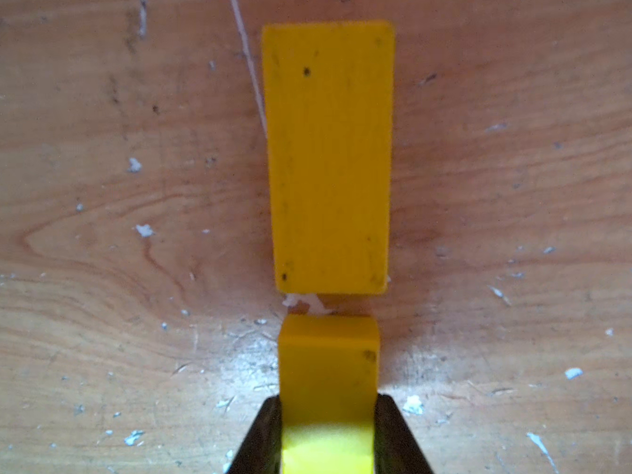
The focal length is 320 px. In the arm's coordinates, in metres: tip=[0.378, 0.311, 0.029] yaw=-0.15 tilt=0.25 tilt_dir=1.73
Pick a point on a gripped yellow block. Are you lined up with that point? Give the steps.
Gripped yellow block: pixel (328, 354)
Spot straight below the gripper: (332, 414)
Gap right in the picture ≈ 0.000 m
Gap up in the picture ≈ 0.023 m
Picture right, in the arm's axes = (cos(yaw), sin(yaw)) = (cos(-0.15), sin(-0.15)) = (0.989, -0.149)
Picture up, in the arm's axes = (-sin(yaw), cos(yaw)) = (0.149, 0.989)
Move = gap right × picture right + gap up × picture up = 0.000 × (0.989, -0.149) + 0.023 × (0.149, 0.989) = (0.003, 0.023) m
Goal = tip + move = (0.378, 0.311) + (0.003, 0.023) = (0.381, 0.334) m
Distance to move = √(0.003² + 0.023²) = 0.023 m
Lined up (within 0.02 m)? 0.023 ≥ 0.02, so no
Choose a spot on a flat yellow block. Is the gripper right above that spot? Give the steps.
Flat yellow block: pixel (331, 159)
Spot straight below the gripper: (332, 414)
Gap right in the picture ≈ 0.000 m
Gap up in the picture ≈ 0.070 m
Picture right, in the arm's axes = (cos(yaw), sin(yaw)) = (cos(-0.15), sin(-0.15)) = (0.989, -0.149)
Picture up, in the arm's axes = (-sin(yaw), cos(yaw)) = (0.149, 0.989)
Move = gap right × picture right + gap up × picture up = 0.000 × (0.989, -0.149) + 0.070 × (0.149, 0.989) = (0.010, 0.069) m
Goal = tip + move = (0.378, 0.311) + (0.010, 0.069) = (0.388, 0.380) m
Distance to move = √(0.010² + 0.069²) = 0.070 m
Lined up (within 0.02 m)? 0.070 ≥ 0.02, so no
